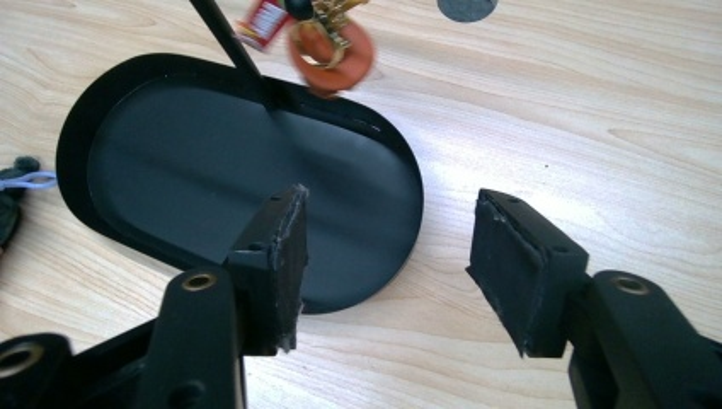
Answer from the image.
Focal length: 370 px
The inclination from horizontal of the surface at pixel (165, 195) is 1°.
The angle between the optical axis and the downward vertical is 16°.
